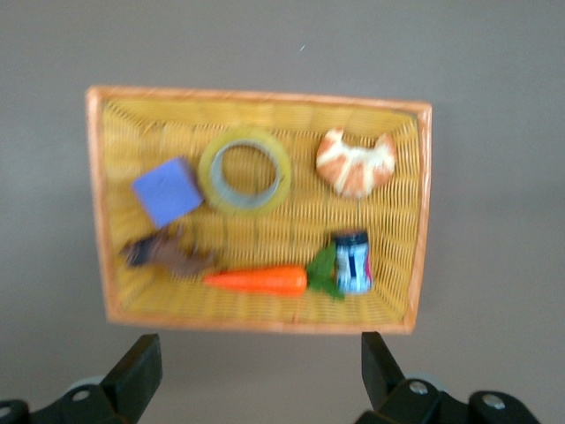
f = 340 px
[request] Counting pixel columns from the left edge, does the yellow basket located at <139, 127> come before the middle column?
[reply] yes
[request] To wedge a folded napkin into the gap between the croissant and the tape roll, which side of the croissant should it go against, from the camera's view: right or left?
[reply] left
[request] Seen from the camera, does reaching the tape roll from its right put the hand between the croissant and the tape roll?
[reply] yes
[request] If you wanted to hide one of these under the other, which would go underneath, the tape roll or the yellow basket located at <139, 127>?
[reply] the tape roll
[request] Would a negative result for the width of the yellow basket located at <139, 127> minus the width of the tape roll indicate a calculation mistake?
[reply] yes
